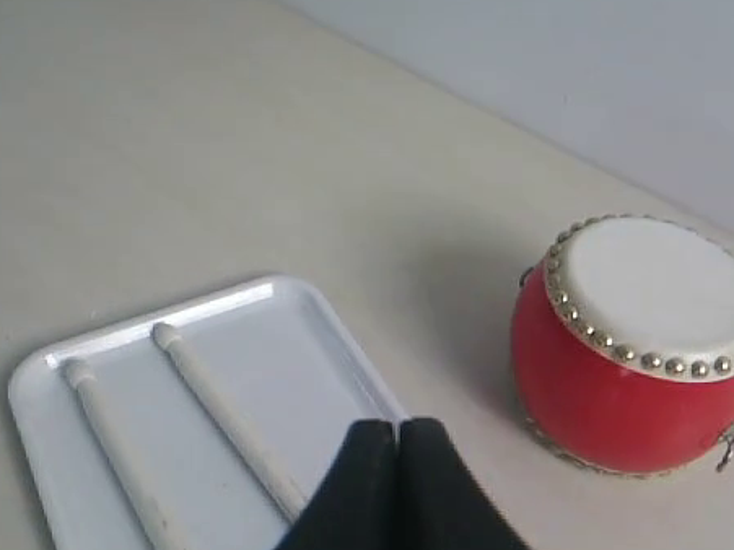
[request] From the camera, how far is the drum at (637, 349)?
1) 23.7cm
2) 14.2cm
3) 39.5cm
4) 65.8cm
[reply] 3) 39.5cm
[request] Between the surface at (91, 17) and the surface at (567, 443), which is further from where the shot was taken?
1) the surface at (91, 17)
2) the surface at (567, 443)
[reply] 1) the surface at (91, 17)
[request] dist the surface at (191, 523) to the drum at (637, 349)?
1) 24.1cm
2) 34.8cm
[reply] 1) 24.1cm
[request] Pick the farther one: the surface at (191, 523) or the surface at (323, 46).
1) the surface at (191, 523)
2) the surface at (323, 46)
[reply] 2) the surface at (323, 46)
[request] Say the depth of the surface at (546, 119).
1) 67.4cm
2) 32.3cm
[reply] 1) 67.4cm
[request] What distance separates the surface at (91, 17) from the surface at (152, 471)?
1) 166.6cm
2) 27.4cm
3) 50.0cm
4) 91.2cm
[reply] 3) 50.0cm
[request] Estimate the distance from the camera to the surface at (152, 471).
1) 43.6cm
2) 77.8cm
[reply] 1) 43.6cm
